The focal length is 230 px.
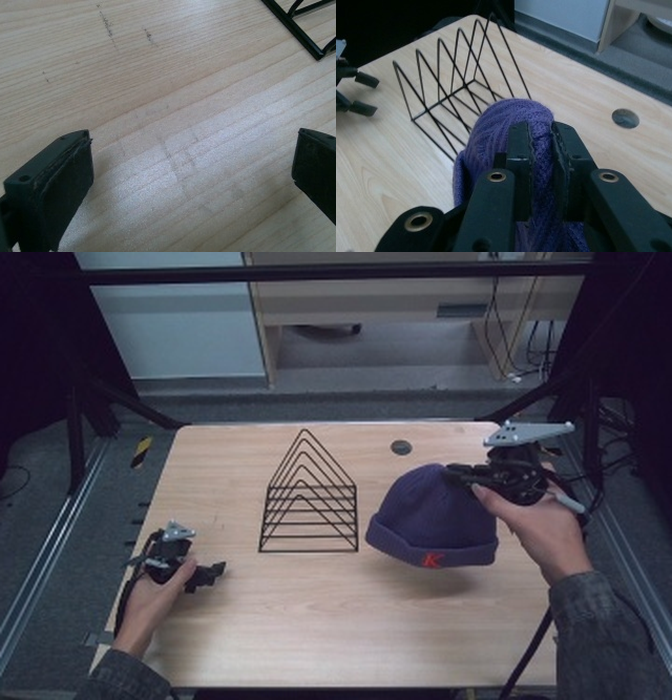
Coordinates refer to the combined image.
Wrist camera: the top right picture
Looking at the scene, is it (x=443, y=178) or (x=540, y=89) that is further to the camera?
(x=540, y=89)

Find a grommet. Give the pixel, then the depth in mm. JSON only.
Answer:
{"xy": [625, 118], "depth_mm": 408}

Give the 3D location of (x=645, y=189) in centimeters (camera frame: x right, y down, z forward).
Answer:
(21.2, 9.5, 32.3)

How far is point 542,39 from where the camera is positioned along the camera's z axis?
1.652m

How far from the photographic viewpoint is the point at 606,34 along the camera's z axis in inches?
55.20

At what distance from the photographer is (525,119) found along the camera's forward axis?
0.424 ft

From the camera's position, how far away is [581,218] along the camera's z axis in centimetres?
7.8

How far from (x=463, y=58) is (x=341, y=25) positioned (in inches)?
46.92

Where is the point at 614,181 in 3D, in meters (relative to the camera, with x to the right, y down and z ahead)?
(0.033, 0.017, 0.066)

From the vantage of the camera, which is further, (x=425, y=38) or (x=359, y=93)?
(x=425, y=38)

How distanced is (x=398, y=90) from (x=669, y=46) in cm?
172.4

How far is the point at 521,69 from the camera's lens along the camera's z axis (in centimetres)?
52.2

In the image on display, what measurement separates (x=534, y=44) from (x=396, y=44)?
1.383 meters

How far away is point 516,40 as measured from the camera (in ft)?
1.966

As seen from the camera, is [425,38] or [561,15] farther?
[561,15]

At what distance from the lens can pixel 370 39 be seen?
1.495 metres

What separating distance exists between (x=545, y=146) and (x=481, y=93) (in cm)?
39.0

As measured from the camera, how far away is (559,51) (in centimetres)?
154.1
